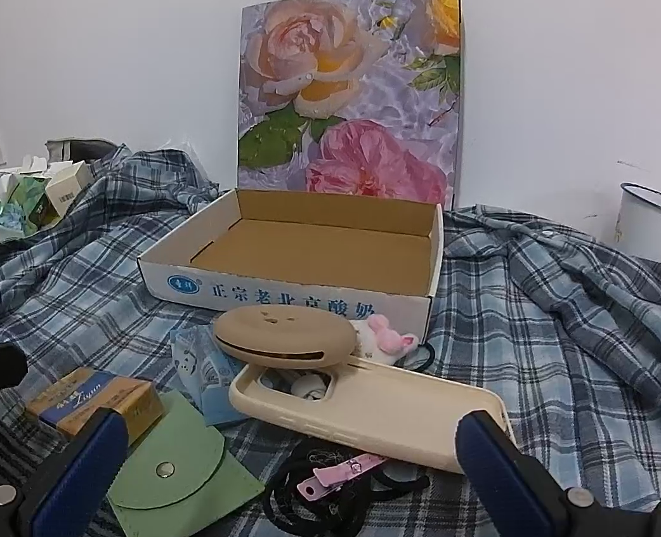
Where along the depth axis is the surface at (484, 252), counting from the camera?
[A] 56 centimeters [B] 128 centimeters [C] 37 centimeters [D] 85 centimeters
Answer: C
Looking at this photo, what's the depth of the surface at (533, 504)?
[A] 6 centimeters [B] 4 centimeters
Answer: A
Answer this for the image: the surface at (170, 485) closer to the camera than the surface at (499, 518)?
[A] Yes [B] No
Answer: B
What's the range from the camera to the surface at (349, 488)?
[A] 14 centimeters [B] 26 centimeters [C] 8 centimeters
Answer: A
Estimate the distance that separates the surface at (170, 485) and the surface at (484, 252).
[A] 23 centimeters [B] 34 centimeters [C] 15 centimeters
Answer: B
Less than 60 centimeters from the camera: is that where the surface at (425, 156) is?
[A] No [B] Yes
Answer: B
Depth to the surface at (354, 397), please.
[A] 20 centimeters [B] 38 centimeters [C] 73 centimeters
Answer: A
